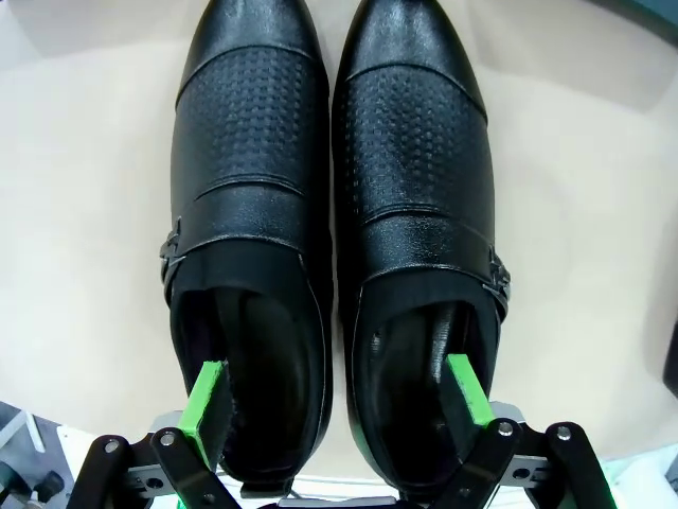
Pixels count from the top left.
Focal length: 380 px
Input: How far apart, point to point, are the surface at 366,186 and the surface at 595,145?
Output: 18.0 centimeters.
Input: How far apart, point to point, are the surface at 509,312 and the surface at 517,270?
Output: 2.8 centimeters.
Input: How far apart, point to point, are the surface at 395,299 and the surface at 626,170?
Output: 22.0 centimeters.
